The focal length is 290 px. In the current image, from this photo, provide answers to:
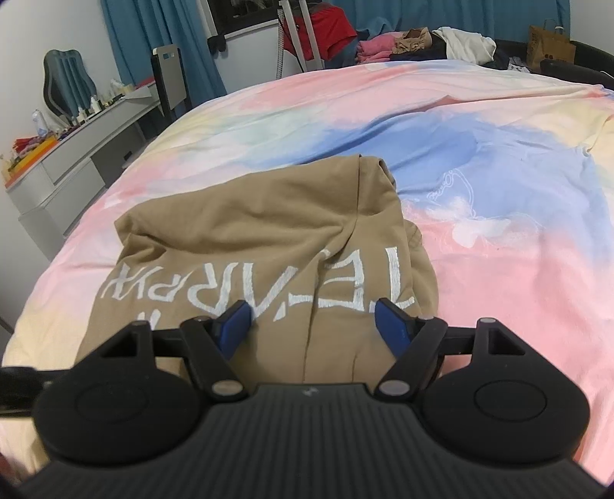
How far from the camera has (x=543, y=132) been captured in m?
0.315

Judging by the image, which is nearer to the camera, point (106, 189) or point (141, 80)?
point (106, 189)

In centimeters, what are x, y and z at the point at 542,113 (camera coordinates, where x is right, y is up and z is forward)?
(42.3, 23.2, 35.6)

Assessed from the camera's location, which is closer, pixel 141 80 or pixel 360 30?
pixel 360 30

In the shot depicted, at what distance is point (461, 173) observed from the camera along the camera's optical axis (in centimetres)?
27.9

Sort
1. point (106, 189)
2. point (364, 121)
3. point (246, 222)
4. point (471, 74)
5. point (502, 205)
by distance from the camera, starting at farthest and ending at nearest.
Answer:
point (106, 189)
point (471, 74)
point (364, 121)
point (502, 205)
point (246, 222)

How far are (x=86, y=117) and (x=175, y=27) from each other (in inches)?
31.14

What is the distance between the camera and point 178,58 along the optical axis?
128.3 cm

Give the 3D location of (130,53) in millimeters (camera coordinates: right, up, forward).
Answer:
(-1289, 1315, 1387)

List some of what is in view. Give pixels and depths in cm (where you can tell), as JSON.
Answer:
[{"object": "grey table", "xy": [76, 153], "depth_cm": 93.8}, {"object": "heaped clothes", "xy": [422, 43], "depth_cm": 101.3}, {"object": "paper bag", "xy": [549, 46]}, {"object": "tan garment", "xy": [268, 237], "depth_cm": 17.7}, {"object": "chair", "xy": [65, 81]}]

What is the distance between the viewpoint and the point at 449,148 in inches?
12.51

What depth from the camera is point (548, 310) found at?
0.491 ft

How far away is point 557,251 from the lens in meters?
0.179

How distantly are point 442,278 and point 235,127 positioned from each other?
0.442m

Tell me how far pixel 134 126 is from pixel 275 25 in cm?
119.9

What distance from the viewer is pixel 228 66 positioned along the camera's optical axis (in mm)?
1596

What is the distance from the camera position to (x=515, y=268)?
183 mm

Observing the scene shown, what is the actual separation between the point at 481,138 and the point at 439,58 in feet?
3.337
